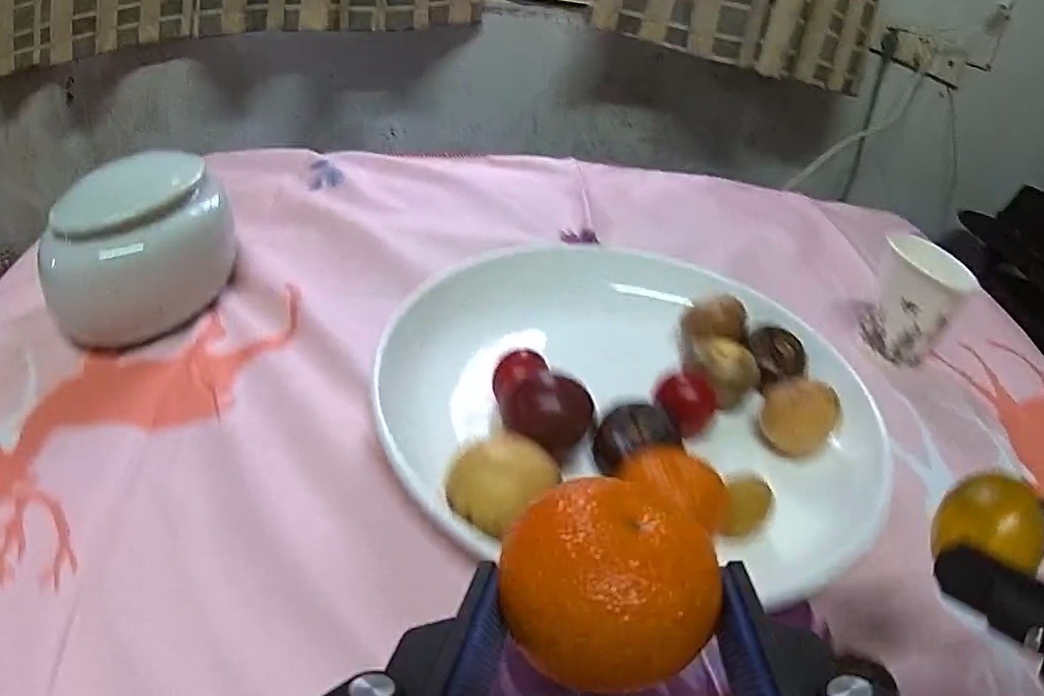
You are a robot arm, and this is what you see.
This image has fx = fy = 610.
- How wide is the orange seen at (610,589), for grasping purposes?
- Roughly 0.041 m
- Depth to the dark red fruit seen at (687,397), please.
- Roughly 0.285 m
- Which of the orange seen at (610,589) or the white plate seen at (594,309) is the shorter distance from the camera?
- The orange
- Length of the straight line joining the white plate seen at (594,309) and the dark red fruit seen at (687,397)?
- Roughly 0.103 m
